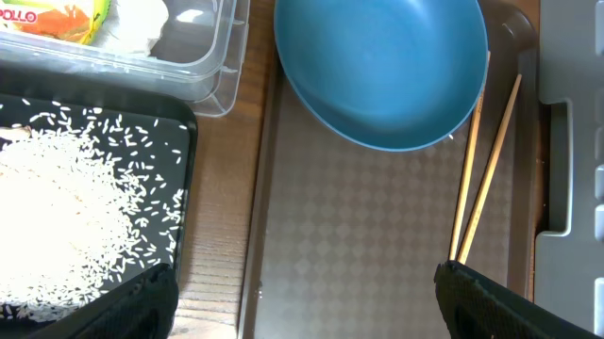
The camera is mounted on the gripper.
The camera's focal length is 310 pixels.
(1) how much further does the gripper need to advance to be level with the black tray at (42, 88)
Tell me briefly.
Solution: 0.161 m or so.
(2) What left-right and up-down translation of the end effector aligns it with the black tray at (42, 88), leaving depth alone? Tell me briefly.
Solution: Move 0.196 m to the left and 0.027 m up.
